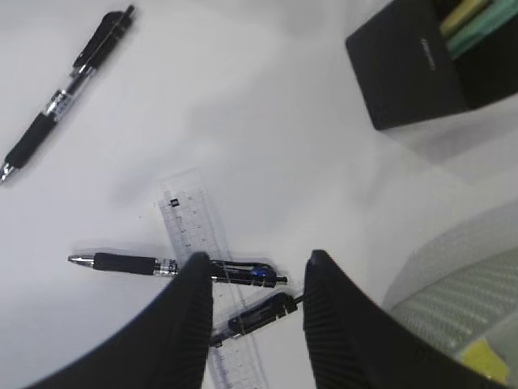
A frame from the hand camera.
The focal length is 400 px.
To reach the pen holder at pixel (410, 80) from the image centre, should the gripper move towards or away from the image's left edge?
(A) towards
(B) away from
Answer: B
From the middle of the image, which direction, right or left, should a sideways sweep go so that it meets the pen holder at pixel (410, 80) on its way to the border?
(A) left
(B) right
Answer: B
